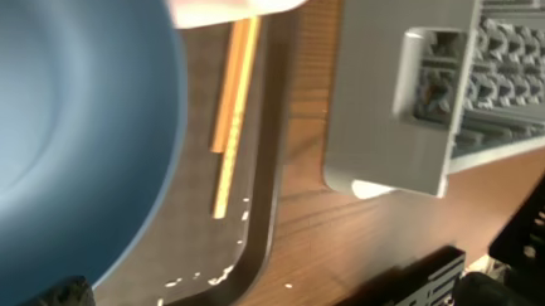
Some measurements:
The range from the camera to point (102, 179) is 8 inches.
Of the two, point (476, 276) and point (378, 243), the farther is point (378, 243).
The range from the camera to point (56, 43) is 7 inches.
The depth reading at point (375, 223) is 17 inches.
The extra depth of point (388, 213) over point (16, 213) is 10 inches.
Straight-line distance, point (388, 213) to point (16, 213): 14 inches.
